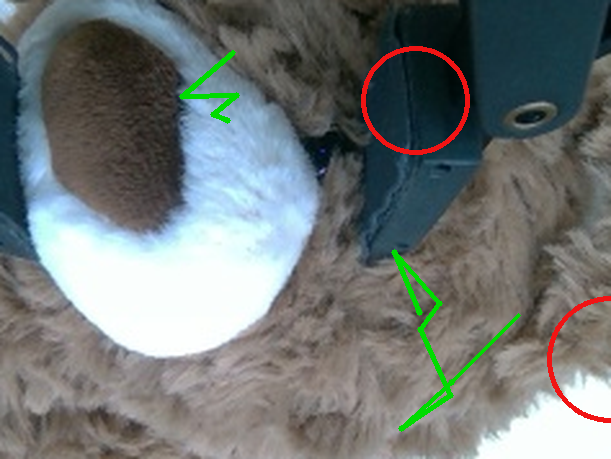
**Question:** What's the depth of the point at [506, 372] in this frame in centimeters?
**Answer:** 9.0 cm

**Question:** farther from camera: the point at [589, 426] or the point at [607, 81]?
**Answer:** the point at [589, 426]

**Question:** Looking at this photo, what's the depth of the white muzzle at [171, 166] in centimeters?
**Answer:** 6.6 cm

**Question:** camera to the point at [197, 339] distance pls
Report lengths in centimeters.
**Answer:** 7.3 cm

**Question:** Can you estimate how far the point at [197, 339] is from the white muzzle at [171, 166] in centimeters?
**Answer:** 2.3 cm

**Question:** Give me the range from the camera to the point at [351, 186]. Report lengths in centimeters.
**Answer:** 8.1 cm

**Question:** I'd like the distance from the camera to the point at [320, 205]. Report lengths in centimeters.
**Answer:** 8.0 cm

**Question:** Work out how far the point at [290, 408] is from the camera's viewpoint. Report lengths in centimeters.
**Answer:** 9.5 cm

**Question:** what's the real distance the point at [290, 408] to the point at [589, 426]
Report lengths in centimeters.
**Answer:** 22.2 cm

